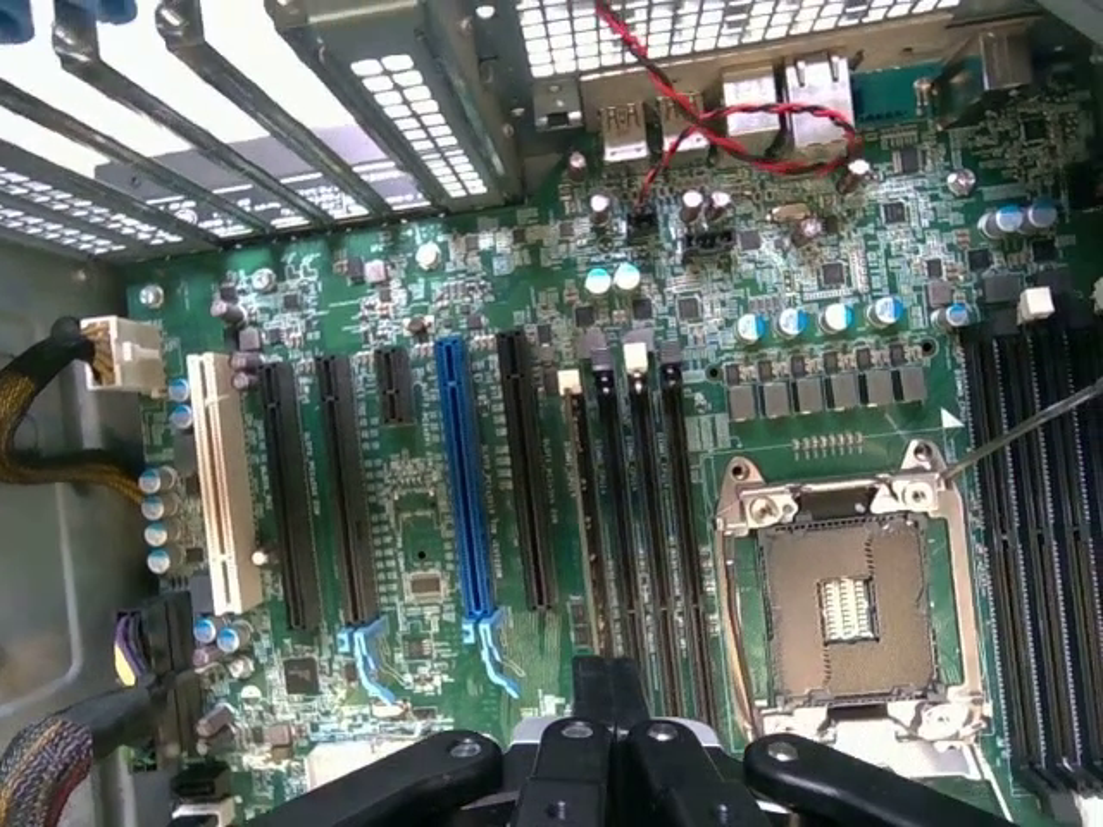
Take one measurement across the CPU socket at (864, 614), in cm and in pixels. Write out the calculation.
Actual size: about 7.8 cm
Endpoints: (723, 626), (974, 605)
Size in the image = sqrt((974 - 723)^2 + (626 - 605)^2) = 252 px
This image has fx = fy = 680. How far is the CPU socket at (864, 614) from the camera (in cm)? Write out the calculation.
Distance from the camera = focal length * actual size / size in the image = 680 * 7.8 / 252 = 21.0 cm
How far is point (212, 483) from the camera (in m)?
0.22
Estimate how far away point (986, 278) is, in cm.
20.5
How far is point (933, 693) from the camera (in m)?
0.21
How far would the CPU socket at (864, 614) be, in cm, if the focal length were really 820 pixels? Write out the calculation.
Distance from the camera = focal length * actual size / size in the image = 820 * 7.8 / 252 = 25.4 cm
